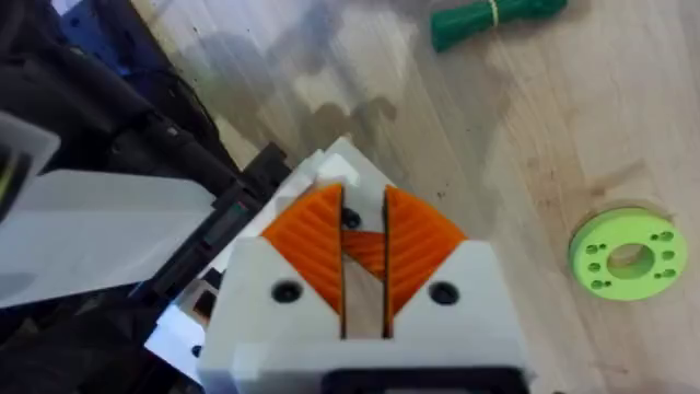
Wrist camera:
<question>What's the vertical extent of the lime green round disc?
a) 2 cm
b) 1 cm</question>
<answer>a</answer>
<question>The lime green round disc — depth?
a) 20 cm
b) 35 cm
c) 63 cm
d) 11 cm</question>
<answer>b</answer>
